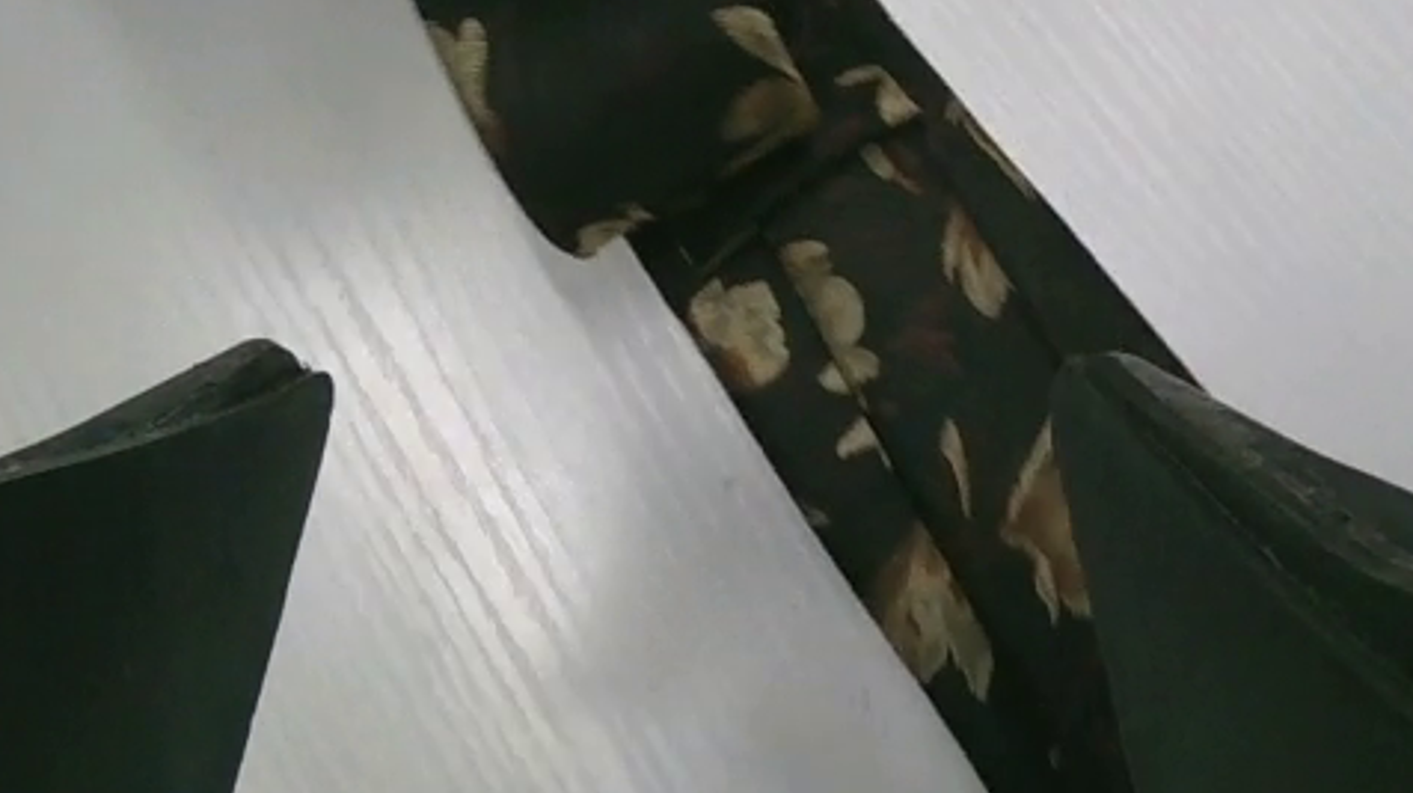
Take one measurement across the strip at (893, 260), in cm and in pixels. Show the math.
Actual span ≈ 6.6 cm
Opposite edges: (727, 388), (1015, 167)
Apparent span = √((1015 − 727)² + (388 − 167)²) = 363 px
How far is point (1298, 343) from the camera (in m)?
0.227
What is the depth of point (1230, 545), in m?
0.103
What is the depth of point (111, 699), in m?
0.099
